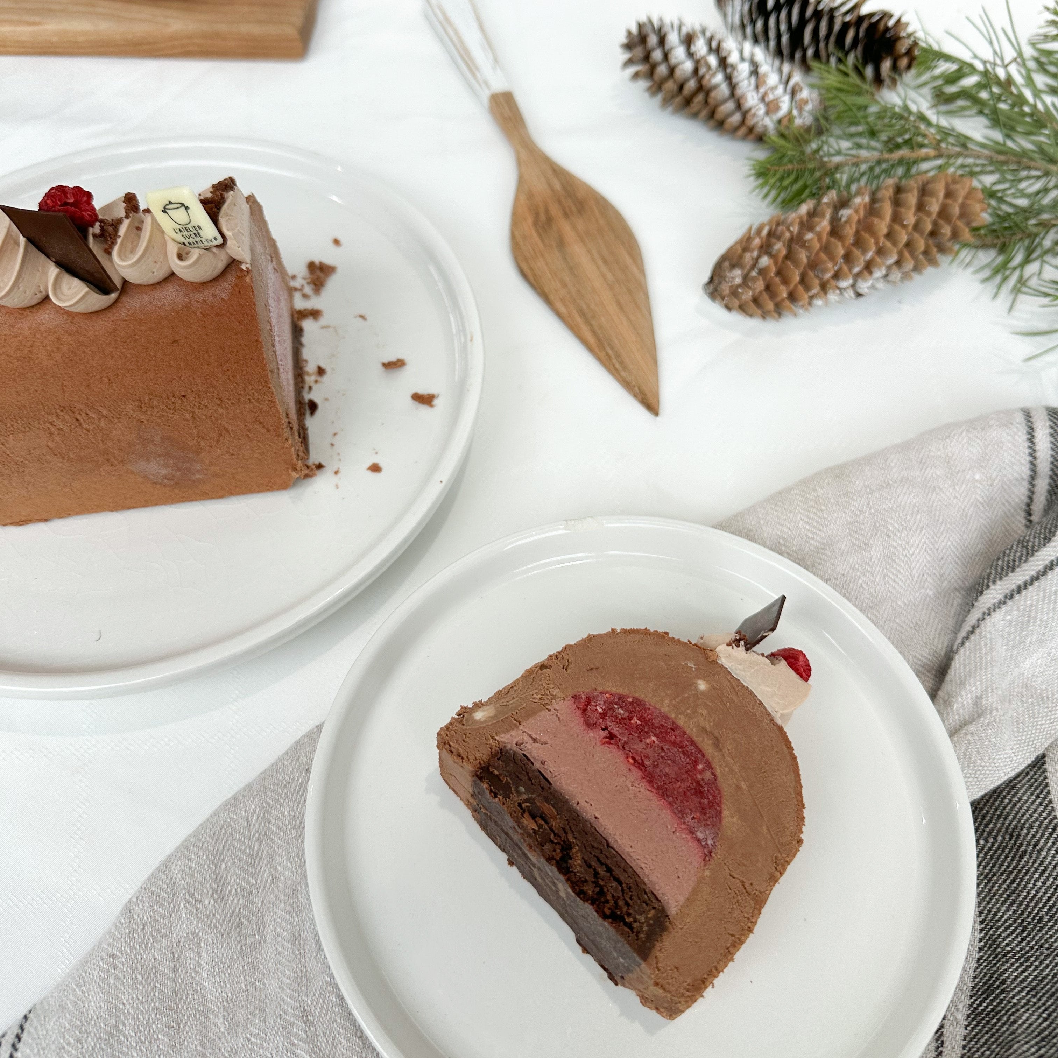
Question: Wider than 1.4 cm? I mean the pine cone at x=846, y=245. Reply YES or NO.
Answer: YES.

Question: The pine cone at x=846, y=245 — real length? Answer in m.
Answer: 0.086 m.

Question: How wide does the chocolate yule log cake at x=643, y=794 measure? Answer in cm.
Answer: 8.7 cm.

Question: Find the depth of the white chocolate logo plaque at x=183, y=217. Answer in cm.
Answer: 28.1 cm.

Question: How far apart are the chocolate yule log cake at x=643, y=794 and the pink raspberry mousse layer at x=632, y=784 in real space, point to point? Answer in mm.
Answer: 3 mm.

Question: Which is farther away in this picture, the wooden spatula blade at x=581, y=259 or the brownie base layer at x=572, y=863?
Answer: The wooden spatula blade.

